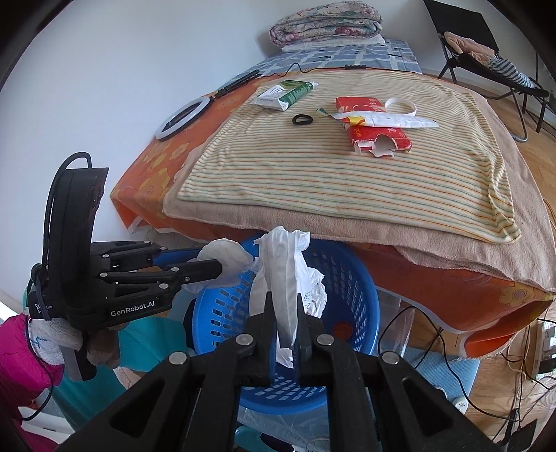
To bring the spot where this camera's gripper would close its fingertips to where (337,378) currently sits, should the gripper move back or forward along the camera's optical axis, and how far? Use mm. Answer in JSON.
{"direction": "back", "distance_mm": 72}

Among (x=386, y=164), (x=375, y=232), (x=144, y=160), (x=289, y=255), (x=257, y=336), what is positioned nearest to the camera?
(x=257, y=336)

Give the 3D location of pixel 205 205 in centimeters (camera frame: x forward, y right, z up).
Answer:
(31.3, -11.5, 5.6)

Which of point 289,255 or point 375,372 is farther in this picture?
point 289,255

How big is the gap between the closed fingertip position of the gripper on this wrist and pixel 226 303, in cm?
24.6

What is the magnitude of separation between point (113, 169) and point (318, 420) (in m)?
1.04

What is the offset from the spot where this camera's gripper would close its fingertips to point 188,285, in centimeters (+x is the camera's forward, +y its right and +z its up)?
(4.9, -8.3, -0.3)

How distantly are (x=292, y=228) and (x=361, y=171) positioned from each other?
11.4 centimetres

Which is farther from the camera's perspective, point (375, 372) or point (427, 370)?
point (427, 370)

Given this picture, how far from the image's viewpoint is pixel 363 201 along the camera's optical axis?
222 millimetres

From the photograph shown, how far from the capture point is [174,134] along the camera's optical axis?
60.5cm

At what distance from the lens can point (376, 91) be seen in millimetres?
339

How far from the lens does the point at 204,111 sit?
617 mm

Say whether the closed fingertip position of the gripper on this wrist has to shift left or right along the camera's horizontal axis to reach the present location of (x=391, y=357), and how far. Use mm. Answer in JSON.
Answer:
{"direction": "right", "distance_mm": 42}

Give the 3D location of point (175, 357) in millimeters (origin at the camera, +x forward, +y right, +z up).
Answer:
(66, -40, -44)

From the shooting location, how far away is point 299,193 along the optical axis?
260mm

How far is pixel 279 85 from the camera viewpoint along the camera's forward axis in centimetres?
39.9

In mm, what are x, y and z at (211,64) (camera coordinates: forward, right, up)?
(824, -369, 965)

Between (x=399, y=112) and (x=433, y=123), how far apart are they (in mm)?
78

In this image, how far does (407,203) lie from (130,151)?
94.3 cm

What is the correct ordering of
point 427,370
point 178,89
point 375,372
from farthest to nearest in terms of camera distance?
point 178,89 → point 427,370 → point 375,372

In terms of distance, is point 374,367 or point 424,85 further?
point 424,85

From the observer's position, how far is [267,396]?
0.750 feet

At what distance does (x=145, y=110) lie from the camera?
649 mm

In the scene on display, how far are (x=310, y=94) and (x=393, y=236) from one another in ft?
1.27

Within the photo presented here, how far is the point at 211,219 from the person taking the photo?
1.011 ft

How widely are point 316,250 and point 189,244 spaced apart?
594 mm
